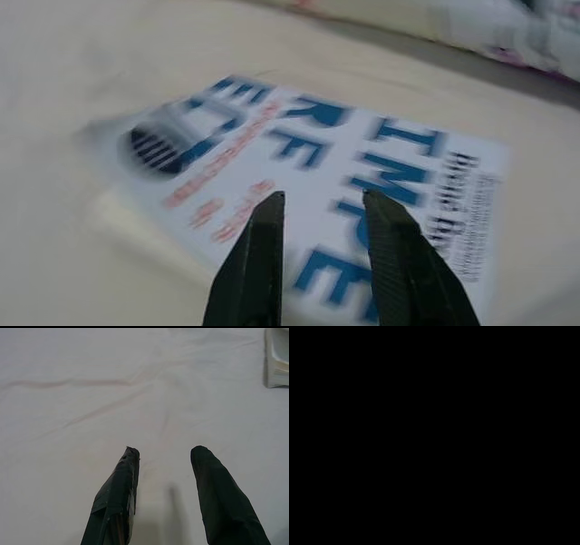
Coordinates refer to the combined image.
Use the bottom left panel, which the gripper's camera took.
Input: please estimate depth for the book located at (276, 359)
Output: About 0.263 m from the camera.
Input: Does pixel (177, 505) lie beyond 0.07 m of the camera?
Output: Yes
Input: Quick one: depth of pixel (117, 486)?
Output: I'd say 0.070 m.
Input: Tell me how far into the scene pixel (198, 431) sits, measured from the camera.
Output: About 0.229 m.
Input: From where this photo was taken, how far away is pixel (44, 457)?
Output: It's about 0.247 m away.
